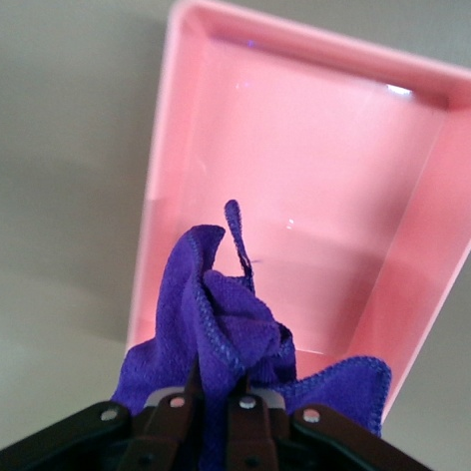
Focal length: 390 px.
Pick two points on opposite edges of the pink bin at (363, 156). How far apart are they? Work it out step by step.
Real size ≈ 24.1 cm
Opposite edges: (150, 167), (467, 252)
Size in pixels = √((467 − 150)² + (252 − 167)²) = 328 px
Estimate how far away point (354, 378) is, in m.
0.157
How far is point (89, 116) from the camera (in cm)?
34.2
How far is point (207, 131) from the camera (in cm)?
34.7
